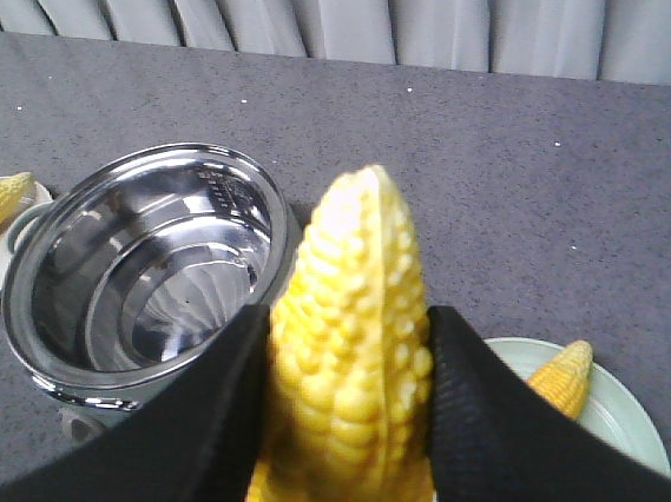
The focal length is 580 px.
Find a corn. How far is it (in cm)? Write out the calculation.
Position in the image: (348, 387)
Edge pixels: (270, 335), (427, 335)
Size in pixels = 427 − 270 = 157 px
Actual size ≈ 2.9 cm
Depth = focal length × actual size / size in pixels = 580 × 2.9 / 157 = 10.7 cm
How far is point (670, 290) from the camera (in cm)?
51.0
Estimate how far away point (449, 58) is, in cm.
74.0
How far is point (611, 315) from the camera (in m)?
0.51
